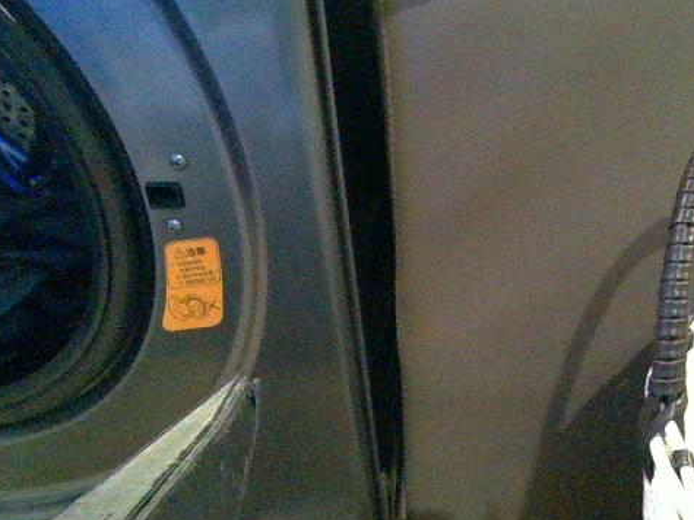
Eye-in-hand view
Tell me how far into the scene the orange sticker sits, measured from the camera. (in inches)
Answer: 12.8
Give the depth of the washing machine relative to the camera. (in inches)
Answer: 12.8
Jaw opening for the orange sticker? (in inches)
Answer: 1.3
